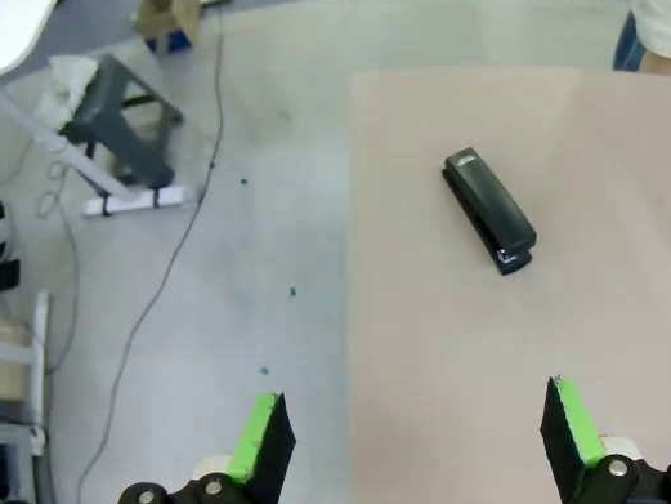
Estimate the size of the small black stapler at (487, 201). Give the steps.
Physical span ~ 12.1 cm
Edge pixels: (458, 152), (525, 264)
Span in pixels = sqrt((525 - 458)**2 + (264 - 152)**2) = 131 px
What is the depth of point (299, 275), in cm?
137.6
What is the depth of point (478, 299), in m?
0.422
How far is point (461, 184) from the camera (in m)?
0.422
